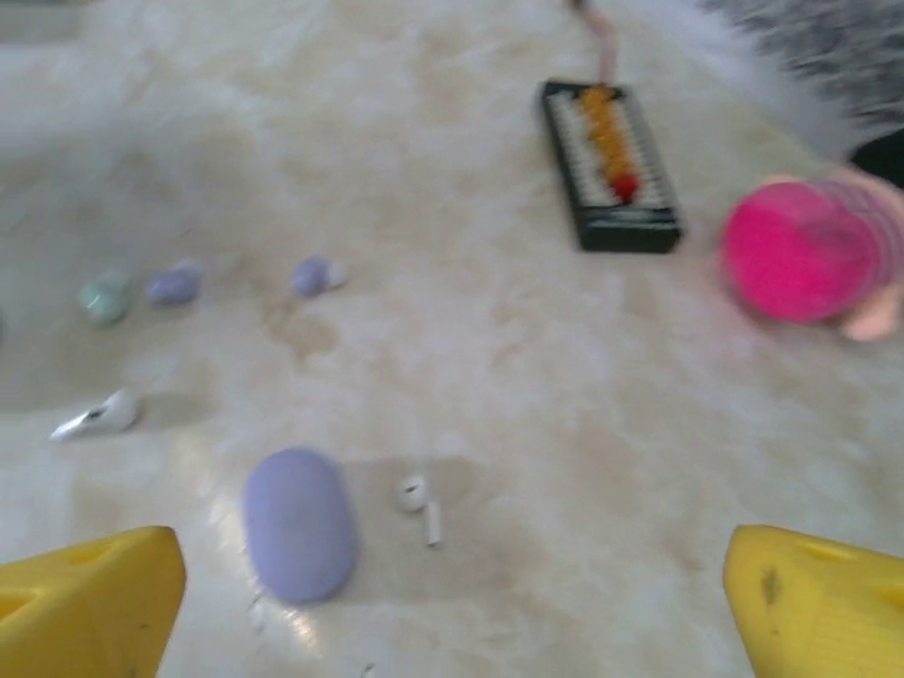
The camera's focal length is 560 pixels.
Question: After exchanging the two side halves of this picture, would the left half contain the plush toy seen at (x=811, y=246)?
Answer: yes

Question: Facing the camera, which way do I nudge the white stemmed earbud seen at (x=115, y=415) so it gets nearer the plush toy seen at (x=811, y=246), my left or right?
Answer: left

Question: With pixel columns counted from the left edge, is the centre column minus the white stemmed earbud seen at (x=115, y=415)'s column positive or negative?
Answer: positive

